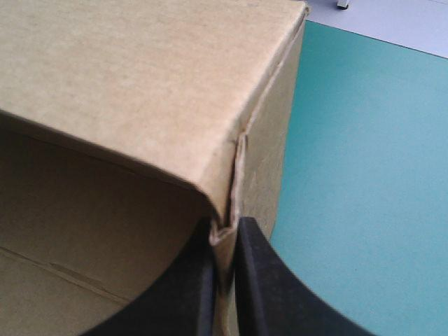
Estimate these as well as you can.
Estimate how far from the lens the spot at pixel (290, 315) is. Answer in a sentence.
Answer: It's 66 millimetres away.
How much more depth does the spot at pixel (323, 184) have than the spot at pixel (280, 320)? Answer in a sentence.
Answer: I'd say 224 millimetres.
Is the spot at pixel (190, 315) less than 40 millimetres from the camera? Reply YES or NO.
Answer: NO
How do the spot at pixel (167, 326) and the spot at pixel (346, 206) compare, which is closer to the camera? Answer in a sentence.
Answer: The nearer one is the spot at pixel (167, 326).
